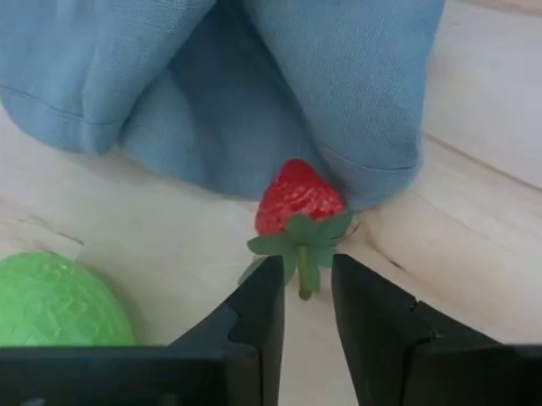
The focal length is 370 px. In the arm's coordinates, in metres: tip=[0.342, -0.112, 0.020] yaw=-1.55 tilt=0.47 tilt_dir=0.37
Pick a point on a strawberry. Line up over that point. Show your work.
Strawberry: at (303, 218)
Spot straight below the gripper: (312, 264)
Offset right in the image ≈ -0.003 m
Offset up in the image ≈ 0.016 m
Image right, in the arm's axes = (cos(yaw), sin(yaw)) = (cos(-1.55), sin(-1.55)) = (0.021, -1.000)
Image up, in the arm's axes = (-sin(yaw), cos(yaw)) = (1.000, 0.021)
Move = offset right · image right + offset up · image up = -0.003 · (0.021, -1.000) + 0.016 · (1.000, 0.021) = (0.016, 0.003) m
Target = tip + move = (0.342, -0.112) + (0.016, 0.003) = (0.358, -0.109) m
Length of the move = √(0.016² + 0.003²) = 0.016 m
Lined up to begin with (within 0.02 m)? 0.016 < 0.02, so yes
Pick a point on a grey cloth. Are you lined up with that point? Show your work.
Grey cloth: at (230, 86)
Spot straight below the gripper: (312, 264)
Offset right in the image ≈ -0.034 m
Offset up in the image ≈ 0.071 m
Image right, in the arm's axes = (cos(yaw), sin(yaw)) = (cos(-1.55), sin(-1.55)) = (0.021, -1.000)
Image up, in the arm's axes = (-sin(yaw), cos(yaw)) = (1.000, 0.021)
Move = offset right · image right + offset up · image up = -0.034 · (0.021, -1.000) + 0.071 · (1.000, 0.021) = (0.070, 0.035) m
Target = tip + move = (0.342, -0.112) + (0.070, 0.035) = (0.412, -0.077) m
Length of the move = √(0.070² + 0.035²) = 0.078 m
Lined up (within 0.02 m)? 0.078 ≥ 0.02, so no
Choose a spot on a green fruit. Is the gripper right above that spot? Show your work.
Green fruit: at (37, 302)
Spot straight below the gripper: (312, 264)
Offset right in the image ≈ -0.086 m
Offset up in the image ≈ -0.011 m
Image right, in the arm's axes = (cos(yaw), sin(yaw)) = (cos(-1.55), sin(-1.55)) = (0.021, -1.000)
Image up, in the arm's axes = (-sin(yaw), cos(yaw)) = (1.000, 0.021)
Move = offset right · image right + offset up · image up = -0.086 · (0.021, -1.000) + (-0.011) · (1.000, 0.021) = (-0.013, 0.086) m
Target = tip + move = (0.342, -0.112) + (-0.013, 0.086) = (0.329, -0.026) m
Length of the move = √((-0.013)² + 0.086²) = 0.087 m
Lined up (within 0.02 m)? 0.087 ≥ 0.02, so no
